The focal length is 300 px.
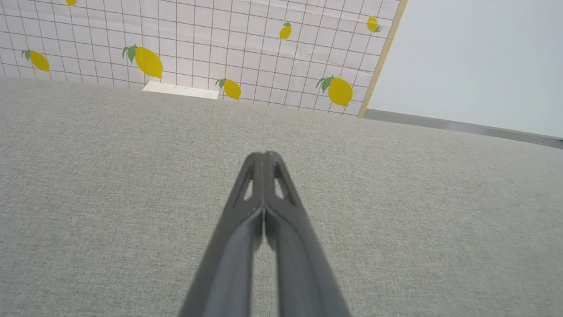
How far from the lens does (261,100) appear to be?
868 millimetres

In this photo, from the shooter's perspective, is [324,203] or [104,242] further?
[324,203]

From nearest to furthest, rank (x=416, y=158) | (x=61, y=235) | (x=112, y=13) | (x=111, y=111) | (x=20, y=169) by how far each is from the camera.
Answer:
(x=61, y=235)
(x=20, y=169)
(x=111, y=111)
(x=416, y=158)
(x=112, y=13)

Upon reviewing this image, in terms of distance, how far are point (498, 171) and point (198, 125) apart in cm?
35.8

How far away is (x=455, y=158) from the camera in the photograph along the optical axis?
378 mm

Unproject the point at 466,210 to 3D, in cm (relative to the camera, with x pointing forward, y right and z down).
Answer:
(29.9, 17.2, 4.8)

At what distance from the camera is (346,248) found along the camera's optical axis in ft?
0.75

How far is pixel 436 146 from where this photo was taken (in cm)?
39.6

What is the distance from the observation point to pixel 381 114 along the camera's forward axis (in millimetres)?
1113

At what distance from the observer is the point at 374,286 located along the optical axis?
209 mm

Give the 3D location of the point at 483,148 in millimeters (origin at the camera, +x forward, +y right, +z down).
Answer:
(426, 270, -14)

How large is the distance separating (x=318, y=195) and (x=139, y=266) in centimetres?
15.1

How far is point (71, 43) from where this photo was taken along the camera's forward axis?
2.437ft

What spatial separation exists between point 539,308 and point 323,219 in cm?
16.4

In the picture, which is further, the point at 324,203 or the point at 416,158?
the point at 416,158

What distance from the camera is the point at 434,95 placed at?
1097 mm

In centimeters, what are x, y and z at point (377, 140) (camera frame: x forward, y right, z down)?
(37.5, 11.4, -2.3)

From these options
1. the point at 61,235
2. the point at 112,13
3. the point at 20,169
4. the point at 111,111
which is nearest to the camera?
the point at 61,235

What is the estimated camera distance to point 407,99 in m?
1.10

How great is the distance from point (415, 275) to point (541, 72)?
1215 millimetres

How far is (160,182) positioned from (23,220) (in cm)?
9.6

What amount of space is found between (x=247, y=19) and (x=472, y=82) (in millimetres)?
817
